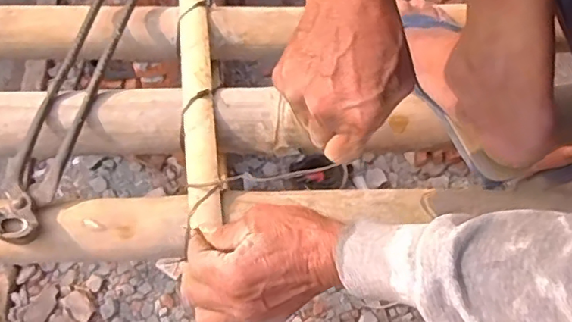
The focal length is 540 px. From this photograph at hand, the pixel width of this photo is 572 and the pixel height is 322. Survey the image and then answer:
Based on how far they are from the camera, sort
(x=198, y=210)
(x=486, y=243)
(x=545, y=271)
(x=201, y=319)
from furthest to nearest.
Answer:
(x=198, y=210), (x=201, y=319), (x=486, y=243), (x=545, y=271)

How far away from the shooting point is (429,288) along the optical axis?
1.138ft

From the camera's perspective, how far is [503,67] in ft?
1.524

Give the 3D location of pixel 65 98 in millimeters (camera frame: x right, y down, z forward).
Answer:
(-227, -64, 559)

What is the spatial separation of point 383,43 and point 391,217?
0.212 m

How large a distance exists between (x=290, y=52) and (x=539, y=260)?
0.210m

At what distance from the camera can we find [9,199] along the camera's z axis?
1.661ft

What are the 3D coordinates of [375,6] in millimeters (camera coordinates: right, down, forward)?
(60, -103, 361)

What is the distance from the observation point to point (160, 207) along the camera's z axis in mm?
530

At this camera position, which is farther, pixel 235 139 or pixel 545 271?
pixel 235 139

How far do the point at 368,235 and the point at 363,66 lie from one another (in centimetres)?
12.2

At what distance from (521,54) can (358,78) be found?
17.6 centimetres

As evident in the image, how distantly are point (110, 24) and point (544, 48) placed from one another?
0.450 m

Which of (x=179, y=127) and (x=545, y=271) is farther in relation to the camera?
(x=179, y=127)

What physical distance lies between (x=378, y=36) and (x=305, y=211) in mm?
152

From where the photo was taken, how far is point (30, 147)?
528 mm

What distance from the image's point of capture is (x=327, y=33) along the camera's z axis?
370mm

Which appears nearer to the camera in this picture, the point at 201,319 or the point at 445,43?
the point at 201,319

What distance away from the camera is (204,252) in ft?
1.430

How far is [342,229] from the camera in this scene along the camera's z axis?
16.15 inches

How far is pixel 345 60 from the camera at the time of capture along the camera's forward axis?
14.41 inches

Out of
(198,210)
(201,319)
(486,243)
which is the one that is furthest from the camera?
(198,210)

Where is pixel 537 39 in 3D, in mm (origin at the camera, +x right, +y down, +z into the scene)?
(206, -100, 443)
